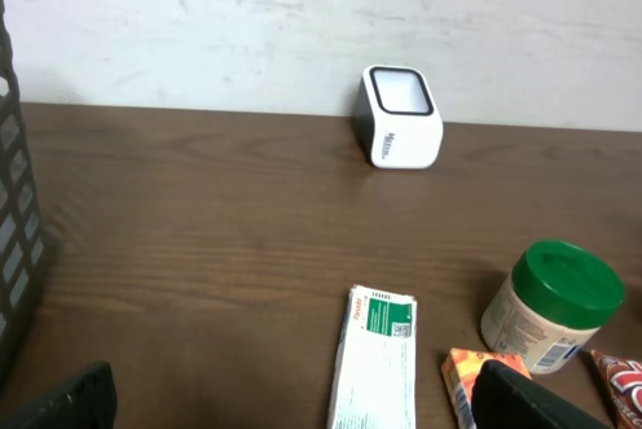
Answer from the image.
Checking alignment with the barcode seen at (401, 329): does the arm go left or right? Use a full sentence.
The lateral correction needed for the barcode seen at (401, 329) is to the right.
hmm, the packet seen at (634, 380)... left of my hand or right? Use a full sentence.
The packet seen at (634, 380) is positioned to the gripper's right.
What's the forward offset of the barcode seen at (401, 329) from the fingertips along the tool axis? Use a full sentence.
Along the tool axis, the barcode seen at (401, 329) sits beyond the tool tip by 0.180 m.
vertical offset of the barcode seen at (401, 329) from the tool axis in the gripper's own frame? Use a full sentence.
The up/down offset of the barcode seen at (401, 329) from the tool axis, in the gripper's own frame, is 0.130 m down.
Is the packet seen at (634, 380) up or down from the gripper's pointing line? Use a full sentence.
In the end effector's frame, the vertical direction toward the packet seen at (634, 380) is down.
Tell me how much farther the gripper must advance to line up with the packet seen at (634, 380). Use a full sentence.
In the pointing direction, the distance still to close between the jaws and the packet seen at (634, 380) is 0.153 m.
